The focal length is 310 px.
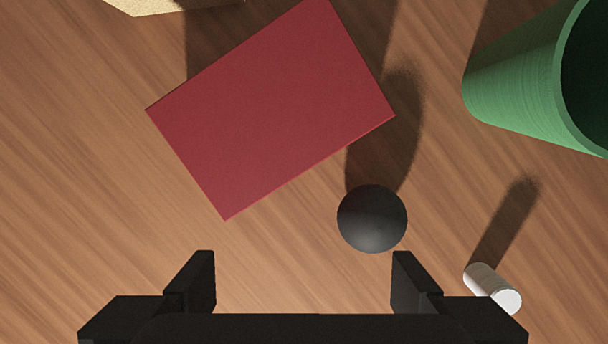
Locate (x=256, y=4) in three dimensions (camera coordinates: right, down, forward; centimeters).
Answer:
(-2.9, -10.2, 19.3)

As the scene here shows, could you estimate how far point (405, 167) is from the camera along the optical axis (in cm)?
21.1

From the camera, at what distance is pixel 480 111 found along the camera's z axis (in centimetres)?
18.5

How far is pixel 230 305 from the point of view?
0.231 meters

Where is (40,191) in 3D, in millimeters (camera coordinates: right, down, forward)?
(-181, 14, 216)

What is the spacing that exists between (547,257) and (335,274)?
0.489 ft

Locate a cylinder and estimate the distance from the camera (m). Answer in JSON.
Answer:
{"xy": [492, 287], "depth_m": 0.195}

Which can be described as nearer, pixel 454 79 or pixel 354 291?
pixel 454 79

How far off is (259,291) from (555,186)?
0.218m

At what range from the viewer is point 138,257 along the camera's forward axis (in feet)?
0.736

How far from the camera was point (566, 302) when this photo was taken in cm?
22.9

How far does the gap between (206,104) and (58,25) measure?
0.132 metres

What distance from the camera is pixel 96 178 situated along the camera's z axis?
0.701ft

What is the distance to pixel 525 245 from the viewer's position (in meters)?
0.221

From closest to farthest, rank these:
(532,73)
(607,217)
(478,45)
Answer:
(532,73) < (478,45) < (607,217)

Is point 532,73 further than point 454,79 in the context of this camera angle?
No

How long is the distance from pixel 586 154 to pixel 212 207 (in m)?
0.253

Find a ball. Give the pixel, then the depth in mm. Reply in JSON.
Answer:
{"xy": [372, 219], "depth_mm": 174}

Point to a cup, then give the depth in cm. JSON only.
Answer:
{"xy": [532, 76], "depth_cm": 12.5}

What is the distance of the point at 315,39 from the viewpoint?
141 millimetres

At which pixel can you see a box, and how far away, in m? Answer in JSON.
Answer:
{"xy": [272, 108], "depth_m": 0.147}
